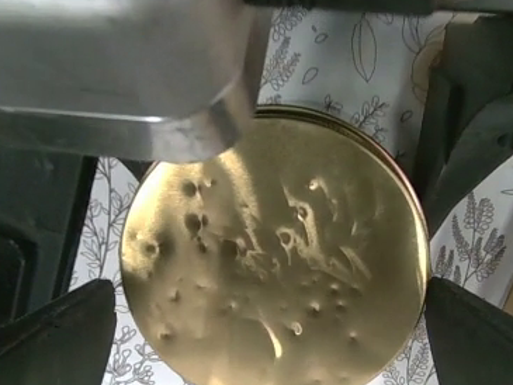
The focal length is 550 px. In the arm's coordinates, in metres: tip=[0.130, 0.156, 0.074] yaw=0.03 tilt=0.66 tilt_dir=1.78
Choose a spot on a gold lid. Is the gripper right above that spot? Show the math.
Gold lid: pixel (276, 264)
Going straight down, the gripper lands at: (269, 292)
Gap right in the picture ~ 0.003 m
Gap up in the picture ~ 0.009 m
Picture right, in the arm's axes = (cos(yaw), sin(yaw)) = (cos(0.03), sin(0.03)) = (1.000, 0.030)
Picture up, in the arm's axes = (-sin(yaw), cos(yaw)) = (-0.030, 1.000)
Move = gap right * picture right + gap up * picture up = 0.003 * (1.000, 0.030) + 0.009 * (-0.030, 1.000) = (0.003, 0.009) m
Target = tip + move = (0.130, 0.156) + (0.003, 0.009) = (0.133, 0.165) m
Distance to move = sqrt(0.003**2 + 0.009**2) = 0.009 m
Lined up (within 0.02 m)? 0.009 < 0.02, so yes
